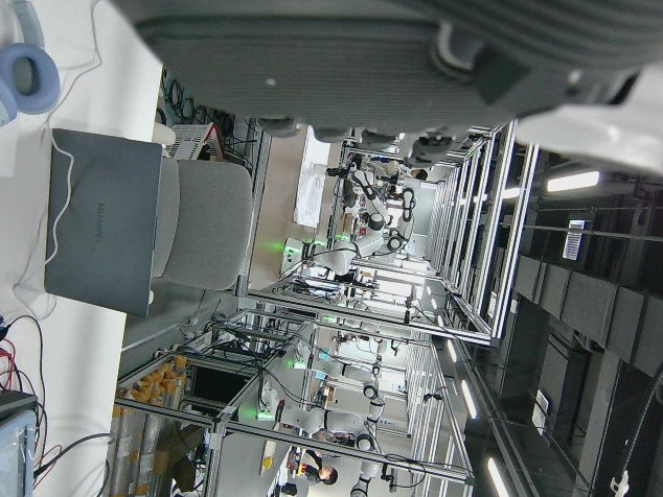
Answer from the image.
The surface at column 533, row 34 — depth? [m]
0.077 m or so.
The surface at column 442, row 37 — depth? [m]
0.086 m or so.
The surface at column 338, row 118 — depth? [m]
0.119 m or so.
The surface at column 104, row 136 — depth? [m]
0.862 m or so.
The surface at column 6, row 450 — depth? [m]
0.758 m or so.
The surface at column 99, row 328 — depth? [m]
1.031 m or so.
